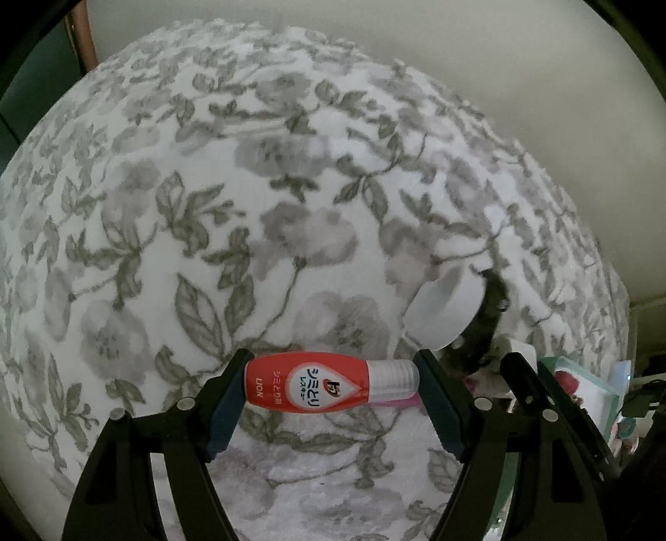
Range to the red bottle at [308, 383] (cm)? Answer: approximately 9.1 cm
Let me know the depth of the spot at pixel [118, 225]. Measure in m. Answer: approximately 0.144 m
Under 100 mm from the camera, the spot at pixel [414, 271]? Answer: no
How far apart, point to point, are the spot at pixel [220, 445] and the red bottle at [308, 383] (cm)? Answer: approximately 4.0 cm
